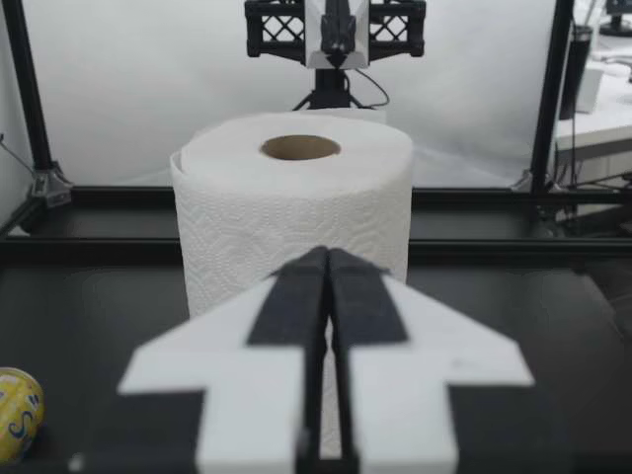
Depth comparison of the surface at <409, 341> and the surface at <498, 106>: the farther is the surface at <498, 106>.
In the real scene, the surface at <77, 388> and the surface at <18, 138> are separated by 16.0 inches, point to point.
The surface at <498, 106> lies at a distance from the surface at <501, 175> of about 4.0 inches.
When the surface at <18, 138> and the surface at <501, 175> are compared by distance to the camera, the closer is the surface at <18, 138>.
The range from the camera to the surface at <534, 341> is 22.1 inches.
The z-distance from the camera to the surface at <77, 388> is 19.4 inches.
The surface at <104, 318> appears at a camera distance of 22.7 inches.
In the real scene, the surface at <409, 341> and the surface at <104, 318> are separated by 21.8 inches, point to point.
